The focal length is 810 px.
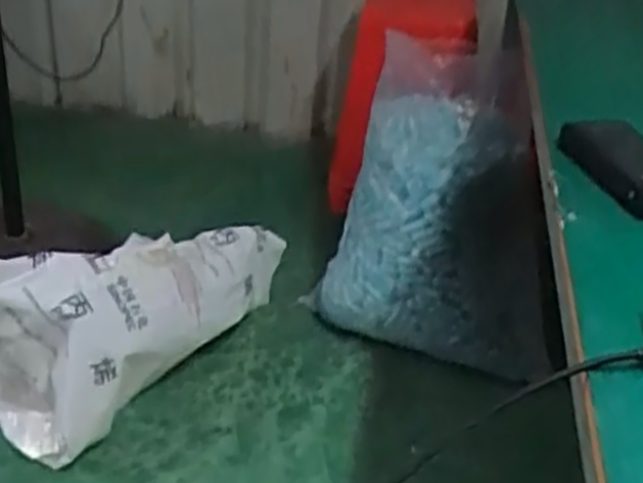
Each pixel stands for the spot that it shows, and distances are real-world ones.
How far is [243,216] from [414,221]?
39.6 centimetres

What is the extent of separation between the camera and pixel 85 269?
4.192 feet

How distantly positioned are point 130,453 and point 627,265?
36.09 inches

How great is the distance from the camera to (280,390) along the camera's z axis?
1.434 meters

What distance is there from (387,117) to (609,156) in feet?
2.341

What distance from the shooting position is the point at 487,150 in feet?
4.763

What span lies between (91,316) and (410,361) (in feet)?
1.946

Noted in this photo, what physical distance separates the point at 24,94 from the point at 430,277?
93.1 cm

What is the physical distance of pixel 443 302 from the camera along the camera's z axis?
57.17 inches

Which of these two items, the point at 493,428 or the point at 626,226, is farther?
the point at 493,428

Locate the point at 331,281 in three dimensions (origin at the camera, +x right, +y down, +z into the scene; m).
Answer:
(0.020, 0.079, 1.582)

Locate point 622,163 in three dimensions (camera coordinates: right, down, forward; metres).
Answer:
(0.264, -0.069, 0.713)

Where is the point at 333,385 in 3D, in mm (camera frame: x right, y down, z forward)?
(23, 266, 1503)

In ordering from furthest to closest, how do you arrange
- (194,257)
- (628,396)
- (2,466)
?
(194,257) → (2,466) → (628,396)

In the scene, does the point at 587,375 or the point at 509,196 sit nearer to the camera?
the point at 587,375

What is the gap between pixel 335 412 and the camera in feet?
4.900

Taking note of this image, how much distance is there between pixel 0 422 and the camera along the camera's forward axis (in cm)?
142.3

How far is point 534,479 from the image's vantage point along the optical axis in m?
1.322

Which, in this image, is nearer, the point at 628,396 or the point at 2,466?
the point at 628,396

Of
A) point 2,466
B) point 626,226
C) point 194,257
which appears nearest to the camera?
point 626,226

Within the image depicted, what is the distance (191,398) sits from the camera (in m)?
1.412

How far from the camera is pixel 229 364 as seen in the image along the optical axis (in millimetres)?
1529

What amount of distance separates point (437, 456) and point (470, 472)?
0.060 m
